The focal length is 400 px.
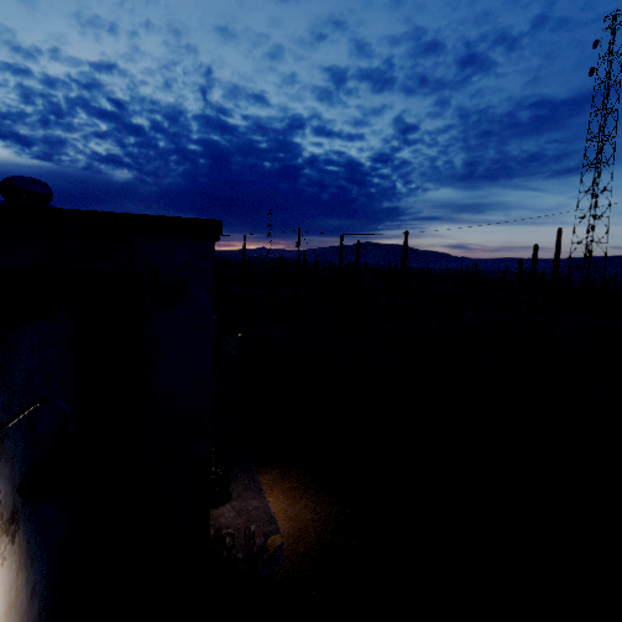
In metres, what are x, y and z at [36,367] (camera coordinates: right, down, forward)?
(-2.24, 0.45, 3.05)

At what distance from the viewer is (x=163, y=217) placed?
474cm

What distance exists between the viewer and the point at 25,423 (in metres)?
2.81

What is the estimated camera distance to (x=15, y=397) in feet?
8.59

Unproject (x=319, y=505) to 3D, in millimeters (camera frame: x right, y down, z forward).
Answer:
(89, 3716, 7648)

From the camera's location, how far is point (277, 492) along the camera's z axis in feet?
26.1

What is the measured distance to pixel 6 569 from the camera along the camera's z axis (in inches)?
97.8

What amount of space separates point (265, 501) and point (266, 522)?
643 millimetres

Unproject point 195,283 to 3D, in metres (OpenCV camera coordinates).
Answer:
(-1.54, -0.37, 5.04)

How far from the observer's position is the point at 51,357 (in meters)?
3.46

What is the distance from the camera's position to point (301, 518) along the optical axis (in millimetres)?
7168

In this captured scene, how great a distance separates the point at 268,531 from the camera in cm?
675

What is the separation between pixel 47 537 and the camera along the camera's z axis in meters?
3.37

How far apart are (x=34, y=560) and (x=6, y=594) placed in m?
0.58

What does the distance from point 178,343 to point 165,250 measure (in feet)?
3.93
